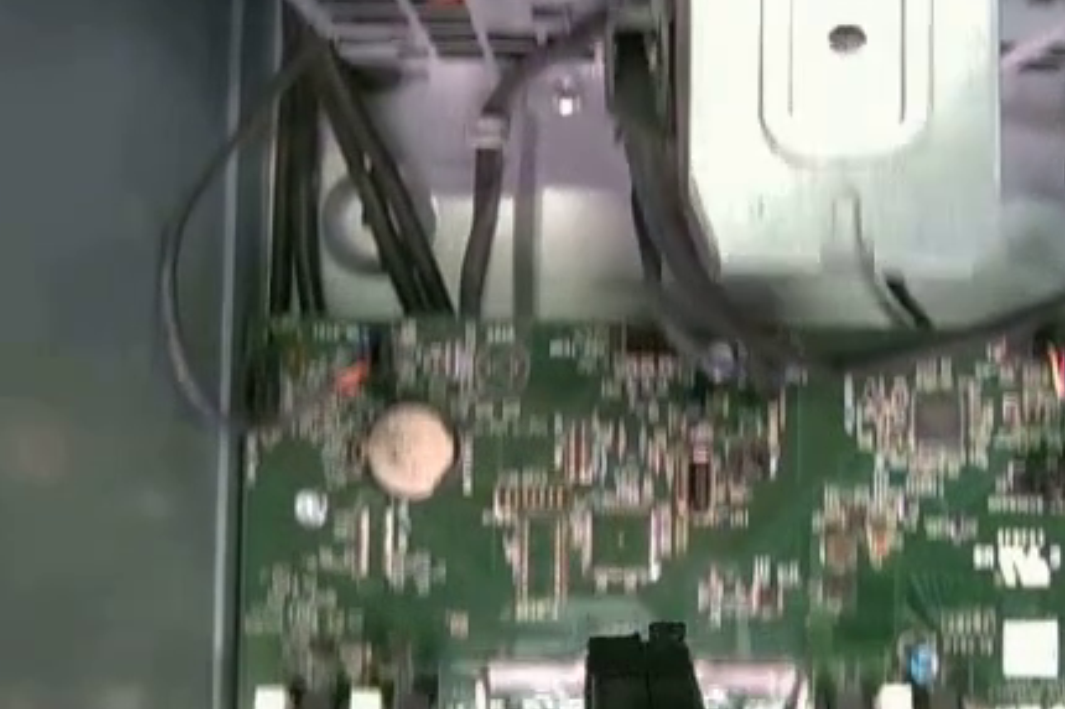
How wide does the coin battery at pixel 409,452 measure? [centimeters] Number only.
2.1
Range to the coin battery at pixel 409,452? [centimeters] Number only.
22.4
